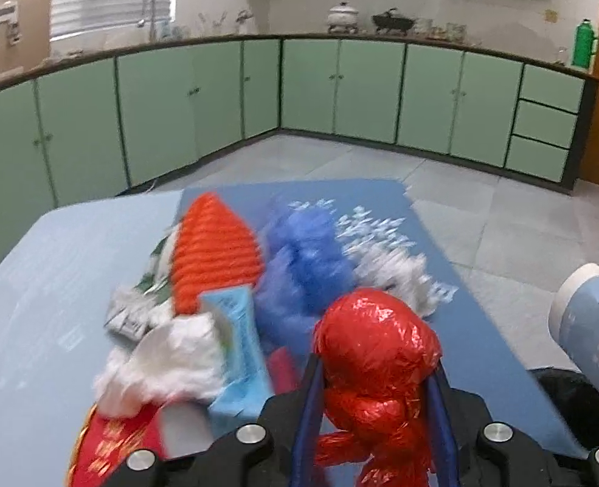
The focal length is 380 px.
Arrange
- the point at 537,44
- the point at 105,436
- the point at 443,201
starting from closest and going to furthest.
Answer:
the point at 105,436, the point at 443,201, the point at 537,44

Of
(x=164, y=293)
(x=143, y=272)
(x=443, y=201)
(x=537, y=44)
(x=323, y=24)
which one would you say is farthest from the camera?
(x=323, y=24)

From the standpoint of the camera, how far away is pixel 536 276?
1131mm

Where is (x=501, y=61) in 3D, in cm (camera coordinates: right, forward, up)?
(108.8, 171.3, 107.0)

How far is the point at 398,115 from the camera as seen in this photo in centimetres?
222.6

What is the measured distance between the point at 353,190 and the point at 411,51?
6.289ft

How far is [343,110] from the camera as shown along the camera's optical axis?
7.927 ft

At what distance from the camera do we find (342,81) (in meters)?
2.32

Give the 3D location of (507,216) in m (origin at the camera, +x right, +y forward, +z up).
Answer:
(0.956, 1.537, 0.137)

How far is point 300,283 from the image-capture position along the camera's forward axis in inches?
10.13

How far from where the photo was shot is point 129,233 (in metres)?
0.43

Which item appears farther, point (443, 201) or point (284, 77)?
point (284, 77)

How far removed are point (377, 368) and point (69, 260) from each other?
41.6cm

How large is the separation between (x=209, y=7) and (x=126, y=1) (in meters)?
0.74

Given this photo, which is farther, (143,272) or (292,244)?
(143,272)

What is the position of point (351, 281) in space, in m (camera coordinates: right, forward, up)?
(0.040, 0.281, -0.029)

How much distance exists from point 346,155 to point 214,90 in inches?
36.22

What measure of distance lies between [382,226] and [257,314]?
0.23 meters

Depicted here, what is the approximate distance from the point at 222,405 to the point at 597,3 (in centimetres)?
293.2

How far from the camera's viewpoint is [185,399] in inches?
7.61

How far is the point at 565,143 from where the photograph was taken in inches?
66.64

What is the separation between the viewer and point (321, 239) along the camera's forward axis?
0.27 metres
